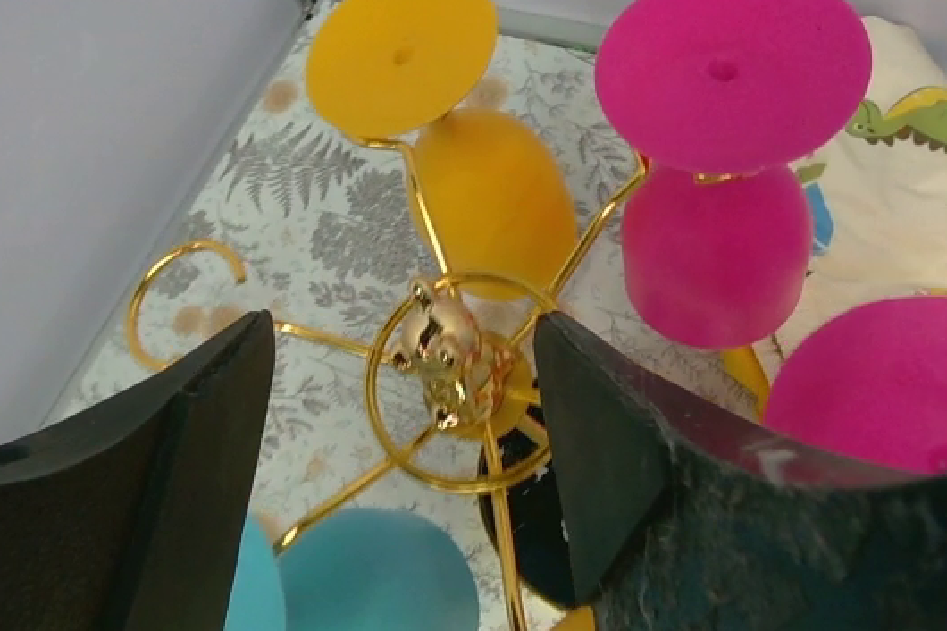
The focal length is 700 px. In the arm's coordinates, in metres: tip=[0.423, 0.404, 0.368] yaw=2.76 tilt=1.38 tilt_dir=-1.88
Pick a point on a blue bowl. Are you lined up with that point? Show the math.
Blue bowl: pixel (379, 587)
Spot straight below the gripper: (461, 378)
Gap right in the image ~ -0.063 m
Gap up in the image ~ -0.046 m
Image right, in the arm's axes = (cos(yaw), sin(yaw)) = (cos(2.76), sin(2.76)) = (-0.928, 0.372)
Image up, in the arm's axes = (-sin(yaw), cos(yaw)) = (-0.372, -0.928)
Move = gap right * image right + gap up * image up = -0.063 * (-0.928, 0.372) + (-0.046) * (-0.372, -0.928) = (0.076, 0.019) m
Goal = tip + move = (0.423, 0.404) + (0.076, 0.019) = (0.499, 0.423) m
Length of the move = sqrt(0.076**2 + 0.019**2) = 0.078 m
Lined up (within 0.02 m)? 0.078 >= 0.02, so no
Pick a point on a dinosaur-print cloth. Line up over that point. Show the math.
Dinosaur-print cloth: pixel (888, 186)
Spot straight below the gripper: (461, 378)
Gap right in the image ~ 0.195 m
Gap up in the image ~ 0.168 m
Image right, in the arm's axes = (cos(yaw), sin(yaw)) = (cos(2.76), sin(2.76)) = (-0.928, 0.372)
Image up, in the arm's axes = (-sin(yaw), cos(yaw)) = (-0.372, -0.928)
Move = gap right * image right + gap up * image up = 0.195 * (-0.928, 0.372) + 0.168 * (-0.372, -0.928) = (-0.243, -0.083) m
Goal = tip + move = (0.423, 0.404) + (-0.243, -0.083) = (0.180, 0.321) m
Length of the move = sqrt((-0.243)**2 + (-0.083)**2) = 0.257 m
Lined up before moving (within 0.02 m)? 0.257 >= 0.02, so no
